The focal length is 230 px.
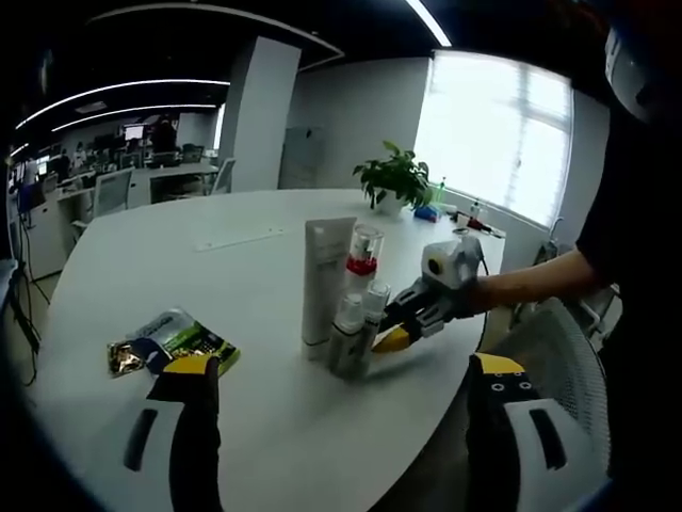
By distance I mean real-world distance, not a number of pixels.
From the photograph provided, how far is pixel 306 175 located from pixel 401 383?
3644 mm

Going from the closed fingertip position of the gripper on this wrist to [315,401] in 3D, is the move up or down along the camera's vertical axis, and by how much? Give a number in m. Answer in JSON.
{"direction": "down", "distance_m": 0.118}

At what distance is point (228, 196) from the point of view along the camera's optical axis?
0.97 meters

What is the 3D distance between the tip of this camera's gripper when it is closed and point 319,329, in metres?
0.14

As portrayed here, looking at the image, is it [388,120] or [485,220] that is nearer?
[485,220]

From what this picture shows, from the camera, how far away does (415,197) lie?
3.388ft

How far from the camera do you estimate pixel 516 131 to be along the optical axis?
154.6cm

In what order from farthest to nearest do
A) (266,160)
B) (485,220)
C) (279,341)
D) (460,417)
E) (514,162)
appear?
(266,160)
(514,162)
(485,220)
(279,341)
(460,417)

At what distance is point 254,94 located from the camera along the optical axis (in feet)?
7.14

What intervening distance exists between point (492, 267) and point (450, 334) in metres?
0.52

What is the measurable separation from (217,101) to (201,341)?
21.165 feet

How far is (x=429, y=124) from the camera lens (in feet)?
7.08

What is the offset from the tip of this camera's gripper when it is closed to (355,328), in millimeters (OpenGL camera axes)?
(13, -24, -99)

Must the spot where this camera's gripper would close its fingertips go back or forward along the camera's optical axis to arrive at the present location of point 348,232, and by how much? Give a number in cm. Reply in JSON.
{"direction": "forward", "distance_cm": 10.4}

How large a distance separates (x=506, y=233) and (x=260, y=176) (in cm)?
312.9

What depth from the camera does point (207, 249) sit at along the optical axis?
0.48m

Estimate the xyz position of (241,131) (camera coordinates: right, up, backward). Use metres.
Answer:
(-1.324, 1.573, -2.339)

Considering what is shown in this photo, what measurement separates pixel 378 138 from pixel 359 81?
1.04 meters

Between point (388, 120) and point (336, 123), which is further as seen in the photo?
point (336, 123)

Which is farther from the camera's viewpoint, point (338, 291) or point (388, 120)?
point (388, 120)

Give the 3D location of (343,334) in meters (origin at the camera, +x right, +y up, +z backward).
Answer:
(-0.002, -0.082, -0.223)

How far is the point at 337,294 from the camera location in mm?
244

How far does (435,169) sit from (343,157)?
4.435ft

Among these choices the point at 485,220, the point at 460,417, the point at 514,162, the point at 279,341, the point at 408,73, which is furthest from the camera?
the point at 408,73

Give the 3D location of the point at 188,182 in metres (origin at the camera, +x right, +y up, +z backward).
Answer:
(-2.332, 1.071, -2.620)

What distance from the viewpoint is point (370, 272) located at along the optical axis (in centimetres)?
27.3

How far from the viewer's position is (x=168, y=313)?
0.900 ft
